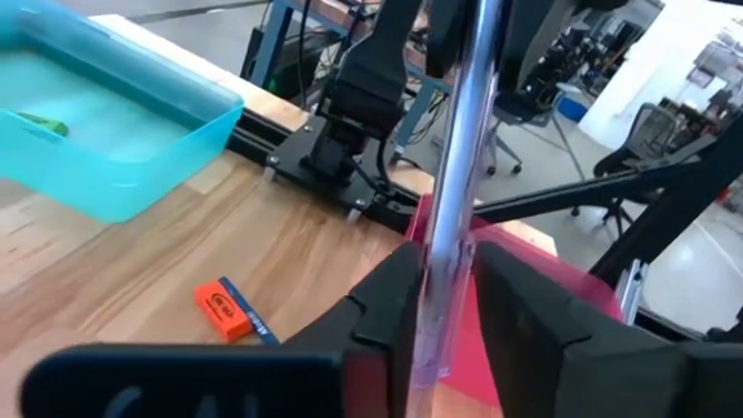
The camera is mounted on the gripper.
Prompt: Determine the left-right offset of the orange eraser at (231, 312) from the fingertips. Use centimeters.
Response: It comes to 15.3 cm to the left.

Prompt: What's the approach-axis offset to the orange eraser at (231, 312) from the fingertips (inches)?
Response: Roughly 6.8 in ahead of the tips.

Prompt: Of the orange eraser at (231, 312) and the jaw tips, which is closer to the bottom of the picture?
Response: The orange eraser at (231, 312) is closer to the bottom edge than the jaw tips.

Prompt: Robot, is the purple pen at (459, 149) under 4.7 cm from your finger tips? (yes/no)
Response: yes

